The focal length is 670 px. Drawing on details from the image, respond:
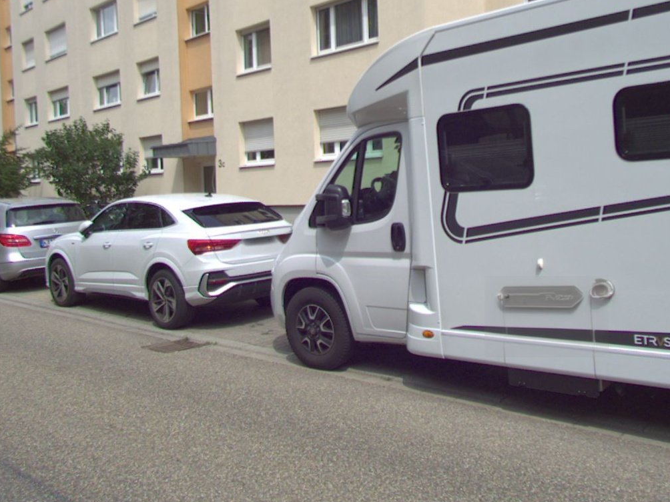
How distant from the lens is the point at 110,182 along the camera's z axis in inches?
926

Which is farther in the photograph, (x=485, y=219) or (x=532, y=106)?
(x=485, y=219)

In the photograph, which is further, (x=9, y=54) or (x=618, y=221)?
(x=9, y=54)

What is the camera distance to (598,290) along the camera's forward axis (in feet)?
13.2

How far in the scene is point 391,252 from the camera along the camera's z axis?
523 cm

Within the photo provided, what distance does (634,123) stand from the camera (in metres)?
3.76

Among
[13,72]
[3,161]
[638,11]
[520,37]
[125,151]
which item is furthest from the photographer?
[13,72]

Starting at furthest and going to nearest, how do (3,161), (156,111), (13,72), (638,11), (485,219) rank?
(13,72) > (3,161) > (156,111) > (485,219) > (638,11)

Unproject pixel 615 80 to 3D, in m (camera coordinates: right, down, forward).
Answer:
(1.65, -0.98, 3.80)

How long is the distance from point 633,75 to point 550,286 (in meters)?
1.34

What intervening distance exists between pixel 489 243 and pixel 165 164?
68.3 ft

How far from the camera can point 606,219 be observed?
156 inches

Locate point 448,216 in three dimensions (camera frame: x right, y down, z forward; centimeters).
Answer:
(81, -25, 473)

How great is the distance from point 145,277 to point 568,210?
5.60 m

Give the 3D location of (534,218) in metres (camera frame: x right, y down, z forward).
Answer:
(1.30, -0.21, 4.28)

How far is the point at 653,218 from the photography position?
3.79 meters

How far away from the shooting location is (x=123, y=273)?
8566 millimetres

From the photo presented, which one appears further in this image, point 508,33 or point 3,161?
point 3,161

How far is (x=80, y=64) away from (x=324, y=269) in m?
26.3

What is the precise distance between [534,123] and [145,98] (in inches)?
906

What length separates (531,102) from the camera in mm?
4187

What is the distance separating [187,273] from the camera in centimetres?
764

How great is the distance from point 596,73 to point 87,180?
21.8 m
